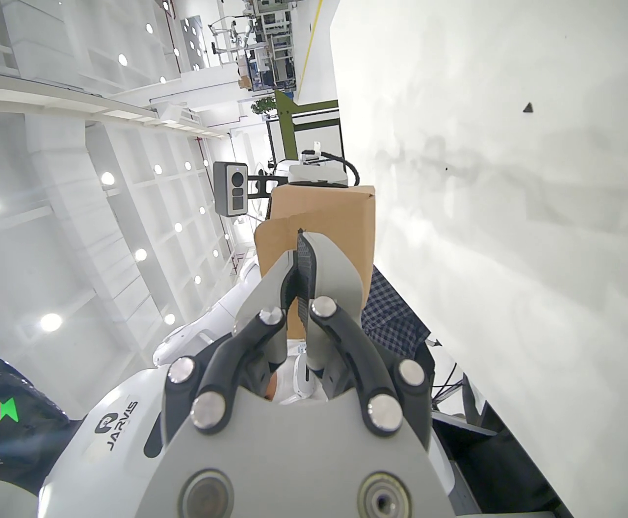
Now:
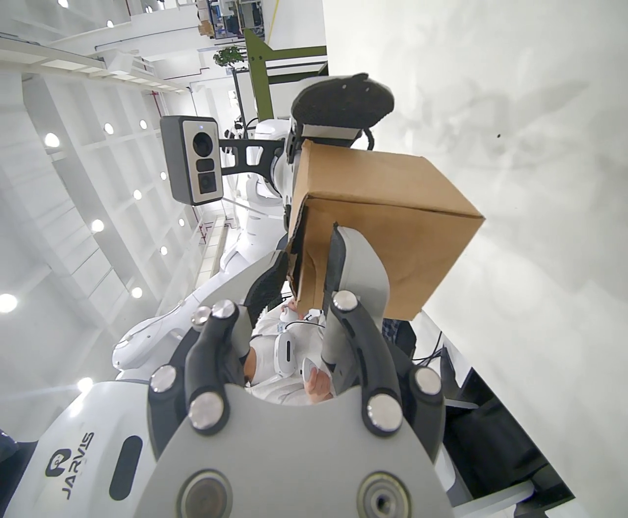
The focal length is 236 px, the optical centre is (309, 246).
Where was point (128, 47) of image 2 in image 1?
[178, 100]
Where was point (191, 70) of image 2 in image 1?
[231, 118]
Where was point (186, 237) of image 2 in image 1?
[219, 267]
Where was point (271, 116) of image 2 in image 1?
[294, 157]
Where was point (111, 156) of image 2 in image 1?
[158, 193]
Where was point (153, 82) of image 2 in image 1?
[198, 129]
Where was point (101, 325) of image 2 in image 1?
[135, 349]
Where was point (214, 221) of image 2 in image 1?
[245, 253]
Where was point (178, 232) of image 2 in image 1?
[212, 262]
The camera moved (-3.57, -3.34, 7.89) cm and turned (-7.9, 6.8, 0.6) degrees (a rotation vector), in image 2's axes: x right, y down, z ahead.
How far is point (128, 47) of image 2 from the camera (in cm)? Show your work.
Match in image 1: (178, 100)
Lens distortion: too large to triangulate
Estimated depth ~ 376.3 cm
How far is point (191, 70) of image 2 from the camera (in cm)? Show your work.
Match in image 1: (231, 118)
Lens distortion: too large to triangulate
Estimated depth ~ 524.2 cm
